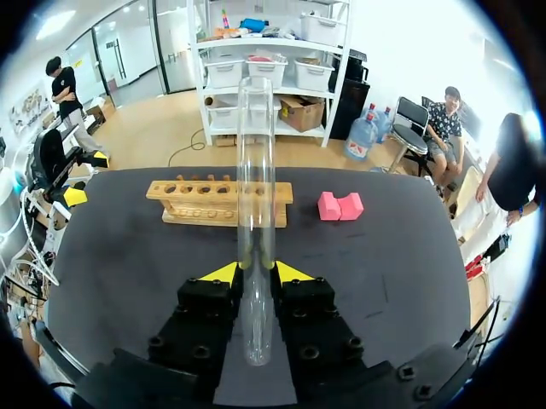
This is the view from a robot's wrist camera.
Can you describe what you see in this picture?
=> My gripper is holding a clear glass tube above a dark table with a wooden rack and a pink object on it, in a bright room with people and white shelves in the background.
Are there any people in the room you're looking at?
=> Yes, there are people in the background.
Measure the straight-line distance from the pink block at (335, 206) to the surface at (372, 135). I need it in millimetres. No need to be exact.
=> 1425
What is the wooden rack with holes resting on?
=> The wooden rack is resting on the dark table.
